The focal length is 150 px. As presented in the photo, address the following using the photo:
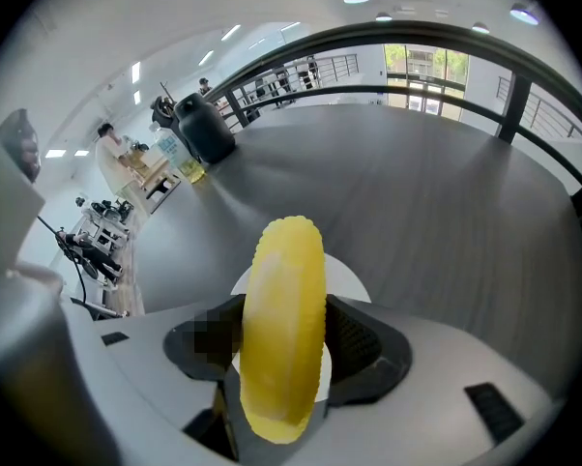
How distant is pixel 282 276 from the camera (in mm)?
98

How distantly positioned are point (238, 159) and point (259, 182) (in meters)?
0.168

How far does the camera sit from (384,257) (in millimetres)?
142

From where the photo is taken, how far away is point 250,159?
13.68 inches

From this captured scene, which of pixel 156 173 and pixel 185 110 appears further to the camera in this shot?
pixel 156 173

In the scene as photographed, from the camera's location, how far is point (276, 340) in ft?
0.258

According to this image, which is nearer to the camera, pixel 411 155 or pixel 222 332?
pixel 222 332

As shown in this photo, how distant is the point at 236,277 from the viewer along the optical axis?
0.189 meters

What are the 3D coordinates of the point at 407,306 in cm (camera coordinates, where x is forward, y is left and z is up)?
(11.1, -11.2, -7.1)

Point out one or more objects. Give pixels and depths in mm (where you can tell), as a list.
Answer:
- corn cob (285, 275): 98 mm
- white plate (348, 276)
- dark counter (439, 177)

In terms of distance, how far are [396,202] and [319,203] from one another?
0.345 ft

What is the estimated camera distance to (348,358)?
0.079 m

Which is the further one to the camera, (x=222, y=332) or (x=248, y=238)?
(x=248, y=238)

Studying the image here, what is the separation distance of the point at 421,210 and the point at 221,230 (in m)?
0.304

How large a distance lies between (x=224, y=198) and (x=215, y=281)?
179mm

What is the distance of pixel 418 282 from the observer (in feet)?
0.385

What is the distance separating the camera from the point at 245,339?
85mm

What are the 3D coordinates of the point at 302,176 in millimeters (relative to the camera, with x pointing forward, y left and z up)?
(247, -20, 100)
